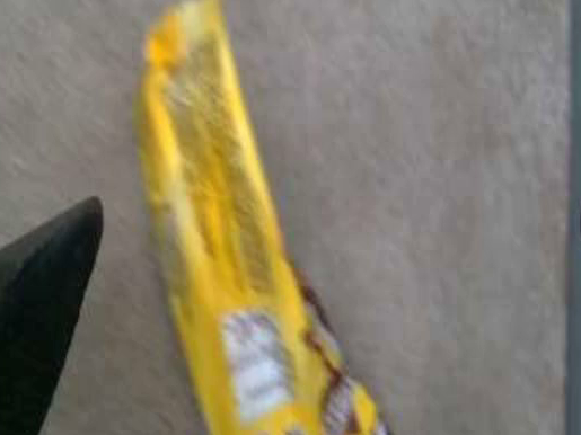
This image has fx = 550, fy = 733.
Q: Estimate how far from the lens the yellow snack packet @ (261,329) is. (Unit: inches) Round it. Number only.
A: 8
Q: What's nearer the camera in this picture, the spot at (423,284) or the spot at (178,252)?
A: spot at (178,252)
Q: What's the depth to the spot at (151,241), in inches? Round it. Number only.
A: 8
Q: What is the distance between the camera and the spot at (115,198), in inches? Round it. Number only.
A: 8
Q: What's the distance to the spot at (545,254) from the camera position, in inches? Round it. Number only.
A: 15
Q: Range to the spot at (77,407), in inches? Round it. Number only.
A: 7
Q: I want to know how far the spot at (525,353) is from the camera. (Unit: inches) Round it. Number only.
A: 13
